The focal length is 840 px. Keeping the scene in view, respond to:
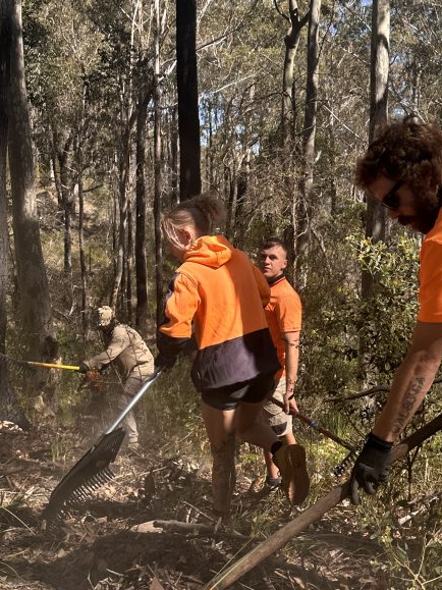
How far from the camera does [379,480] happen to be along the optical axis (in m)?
2.60

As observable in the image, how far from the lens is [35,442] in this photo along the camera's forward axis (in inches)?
219

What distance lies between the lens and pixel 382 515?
12.4 feet

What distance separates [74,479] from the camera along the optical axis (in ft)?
13.5

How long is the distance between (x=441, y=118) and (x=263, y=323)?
32.0 m

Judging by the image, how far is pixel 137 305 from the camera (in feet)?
64.1

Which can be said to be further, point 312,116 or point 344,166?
point 344,166

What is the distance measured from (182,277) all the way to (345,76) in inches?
1324

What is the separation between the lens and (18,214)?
37.5ft

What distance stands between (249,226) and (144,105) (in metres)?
14.0

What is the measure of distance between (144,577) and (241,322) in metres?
1.31

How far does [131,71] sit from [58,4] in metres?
5.14

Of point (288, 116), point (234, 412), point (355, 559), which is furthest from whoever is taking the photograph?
point (288, 116)

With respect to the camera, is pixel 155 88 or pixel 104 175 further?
pixel 104 175

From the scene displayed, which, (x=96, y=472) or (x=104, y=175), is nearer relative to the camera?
(x=96, y=472)

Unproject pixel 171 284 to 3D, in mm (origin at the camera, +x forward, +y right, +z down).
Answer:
(3944, -223, -44)

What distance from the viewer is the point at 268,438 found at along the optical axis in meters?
4.42

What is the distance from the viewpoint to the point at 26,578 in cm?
356

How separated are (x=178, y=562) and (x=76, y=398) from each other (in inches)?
178

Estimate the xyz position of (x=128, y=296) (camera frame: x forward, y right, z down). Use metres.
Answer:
(27.36, -2.90, 0.06)

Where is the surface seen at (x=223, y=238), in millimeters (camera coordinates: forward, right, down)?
(4206, 18, -274)

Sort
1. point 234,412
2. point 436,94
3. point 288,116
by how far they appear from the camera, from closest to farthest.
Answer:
point 234,412, point 288,116, point 436,94

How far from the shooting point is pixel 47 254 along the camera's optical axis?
37.1 m
